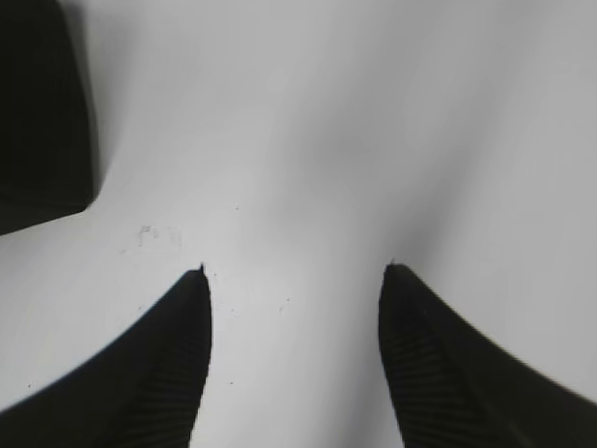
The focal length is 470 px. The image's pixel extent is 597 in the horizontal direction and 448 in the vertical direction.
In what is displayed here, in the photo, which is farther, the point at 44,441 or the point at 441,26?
the point at 441,26

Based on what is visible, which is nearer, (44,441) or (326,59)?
(44,441)

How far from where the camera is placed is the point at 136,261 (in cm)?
35.1

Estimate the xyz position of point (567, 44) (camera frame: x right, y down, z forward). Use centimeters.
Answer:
(19.0, -12.7, 33.2)

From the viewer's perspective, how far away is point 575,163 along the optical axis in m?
0.339

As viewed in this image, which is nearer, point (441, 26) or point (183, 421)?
point (183, 421)

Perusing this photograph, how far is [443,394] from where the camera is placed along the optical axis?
8.0 cm

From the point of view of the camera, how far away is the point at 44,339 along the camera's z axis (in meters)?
0.357

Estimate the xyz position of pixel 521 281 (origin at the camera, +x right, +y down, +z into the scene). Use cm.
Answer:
(16.2, 4.1, 34.7)

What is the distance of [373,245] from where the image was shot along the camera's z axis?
1.138ft

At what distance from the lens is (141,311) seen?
35.4 cm

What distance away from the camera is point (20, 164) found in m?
0.271

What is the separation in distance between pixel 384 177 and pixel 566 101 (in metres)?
0.138

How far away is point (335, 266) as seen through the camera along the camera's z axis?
1.144 ft

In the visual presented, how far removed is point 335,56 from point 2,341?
1.052 feet

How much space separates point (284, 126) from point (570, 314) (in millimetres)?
249

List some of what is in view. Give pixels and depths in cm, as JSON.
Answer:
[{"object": "black bag", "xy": [34, 110], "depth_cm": 28.1}]

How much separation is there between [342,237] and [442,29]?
164mm
